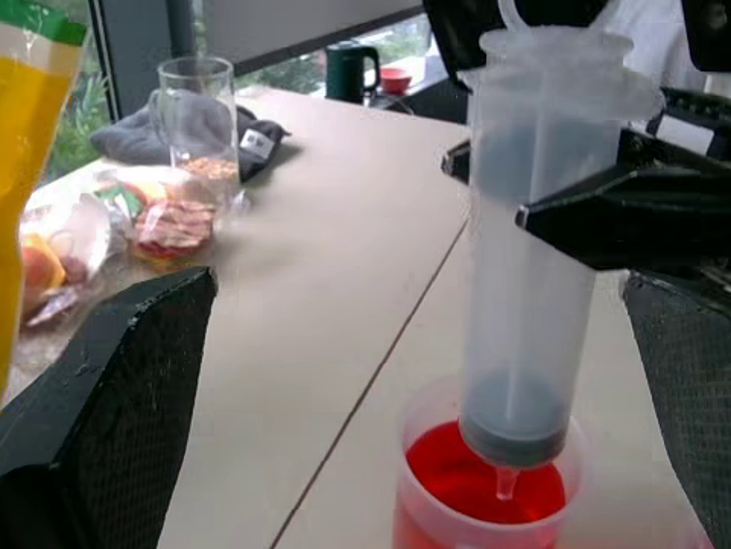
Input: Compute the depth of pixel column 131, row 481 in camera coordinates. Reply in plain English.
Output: Along the camera's viewing axis, pixel column 131, row 481 is 6.9 centimeters out.
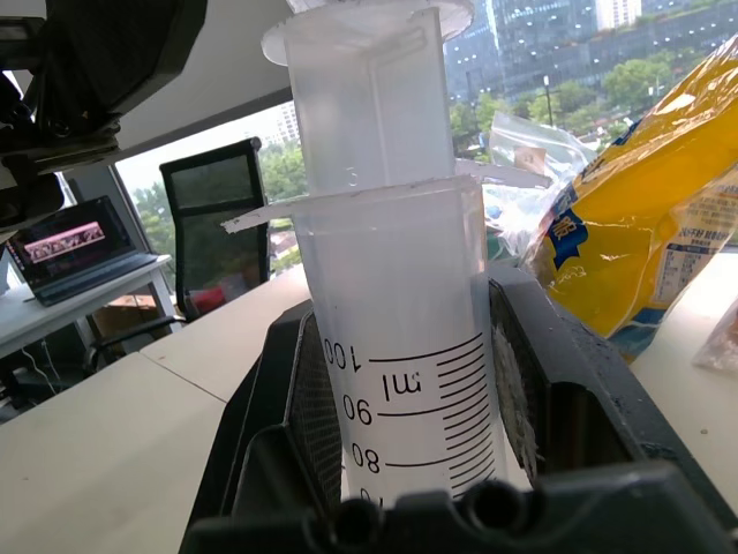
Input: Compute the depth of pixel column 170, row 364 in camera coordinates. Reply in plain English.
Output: Along the camera's viewing axis, pixel column 170, row 364 is 51.6 centimeters out.
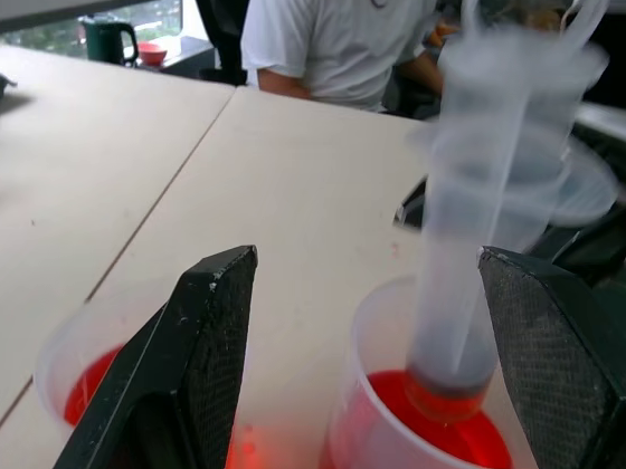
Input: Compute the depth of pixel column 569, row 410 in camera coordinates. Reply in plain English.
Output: Along the camera's viewing axis, pixel column 569, row 410 is 6.5 centimeters out.
